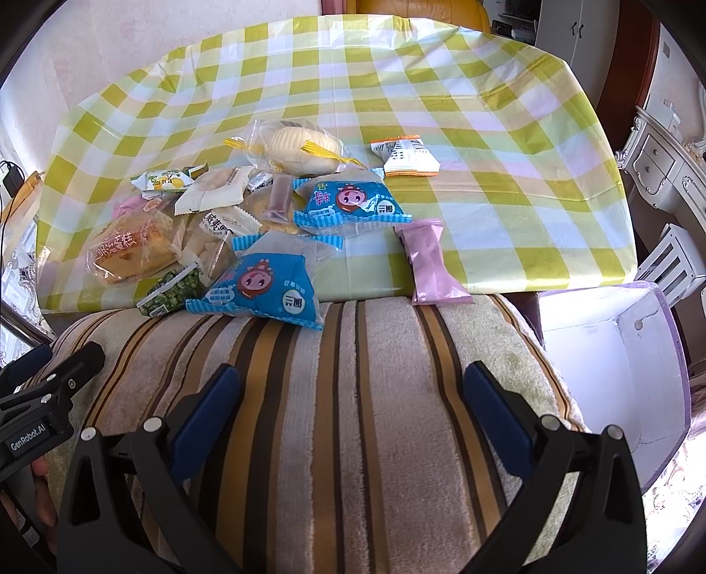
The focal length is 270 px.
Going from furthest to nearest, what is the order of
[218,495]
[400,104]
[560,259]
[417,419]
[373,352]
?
[400,104] → [560,259] → [373,352] → [417,419] → [218,495]

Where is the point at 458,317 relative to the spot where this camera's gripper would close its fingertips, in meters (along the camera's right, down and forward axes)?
(0.060, -0.021, 0.017)

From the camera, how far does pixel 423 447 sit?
0.081m

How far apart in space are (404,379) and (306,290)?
65 mm

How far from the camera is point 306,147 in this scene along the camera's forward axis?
0.178 m

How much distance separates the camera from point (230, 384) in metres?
0.094

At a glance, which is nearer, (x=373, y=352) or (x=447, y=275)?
(x=373, y=352)

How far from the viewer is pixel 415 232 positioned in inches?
7.44

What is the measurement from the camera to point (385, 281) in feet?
0.622

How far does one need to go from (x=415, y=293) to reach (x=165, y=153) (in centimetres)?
45.0

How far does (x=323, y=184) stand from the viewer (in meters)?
0.181

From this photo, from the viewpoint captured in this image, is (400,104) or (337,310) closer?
(337,310)

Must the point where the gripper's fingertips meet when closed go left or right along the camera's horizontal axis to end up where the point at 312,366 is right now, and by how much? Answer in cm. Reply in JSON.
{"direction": "left", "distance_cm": 1.8}

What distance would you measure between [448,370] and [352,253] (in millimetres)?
120

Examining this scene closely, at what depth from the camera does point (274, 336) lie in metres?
0.129

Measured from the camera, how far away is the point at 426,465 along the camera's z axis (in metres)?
0.075

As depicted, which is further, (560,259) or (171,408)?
(560,259)

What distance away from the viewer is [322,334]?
0.131 meters

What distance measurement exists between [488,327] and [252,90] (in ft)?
1.873

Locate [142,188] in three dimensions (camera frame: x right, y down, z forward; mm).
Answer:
(-208, -102, 196)

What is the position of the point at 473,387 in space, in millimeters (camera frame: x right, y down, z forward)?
(47, 38, 94)

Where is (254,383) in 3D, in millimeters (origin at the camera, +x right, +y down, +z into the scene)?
(-41, 39, 105)

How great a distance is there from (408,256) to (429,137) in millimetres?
219

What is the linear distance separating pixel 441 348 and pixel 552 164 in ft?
1.124

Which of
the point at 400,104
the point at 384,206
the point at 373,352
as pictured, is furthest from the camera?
the point at 400,104

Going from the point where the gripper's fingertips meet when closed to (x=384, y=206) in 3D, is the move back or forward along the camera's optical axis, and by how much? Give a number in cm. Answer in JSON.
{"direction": "forward", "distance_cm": 4.7}

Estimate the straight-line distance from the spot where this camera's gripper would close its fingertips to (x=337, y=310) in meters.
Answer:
0.038
